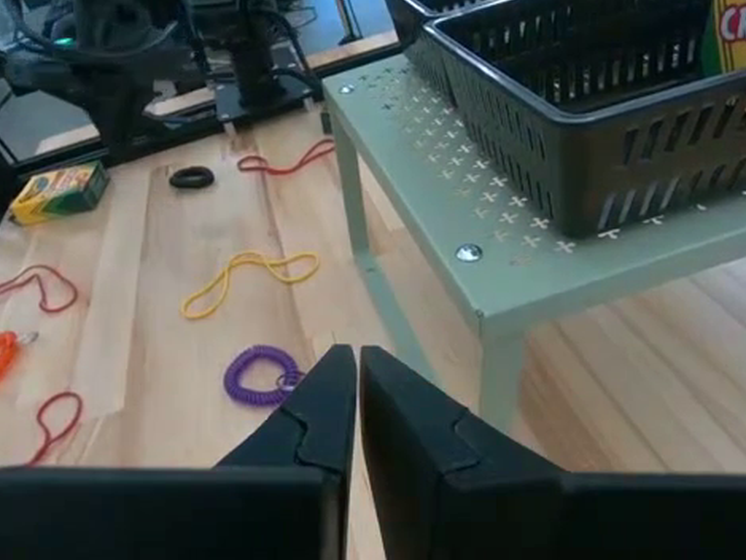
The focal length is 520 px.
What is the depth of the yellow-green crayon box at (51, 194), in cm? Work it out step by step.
True size ≈ 11.1 cm
Edges: (12, 205), (106, 181)
Size in the image = sqrt((106 - 12)^2 + (205 - 181)^2) = 97 px
Depth = focal length * true size / size in the image = 520 * 11.1 / 97 = 59.5 cm
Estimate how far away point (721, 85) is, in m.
0.13
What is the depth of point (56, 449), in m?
0.35
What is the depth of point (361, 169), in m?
0.52
